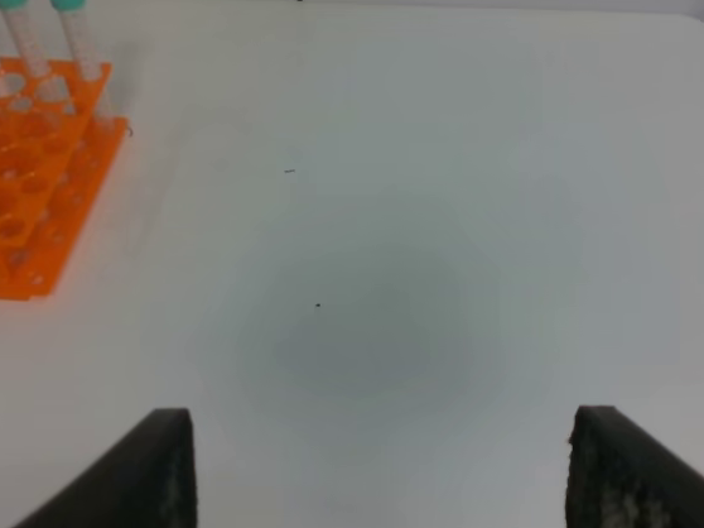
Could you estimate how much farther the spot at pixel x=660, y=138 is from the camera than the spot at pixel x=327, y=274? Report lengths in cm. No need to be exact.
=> 9
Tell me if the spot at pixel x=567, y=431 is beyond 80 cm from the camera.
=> No
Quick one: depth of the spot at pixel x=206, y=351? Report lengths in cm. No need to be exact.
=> 43
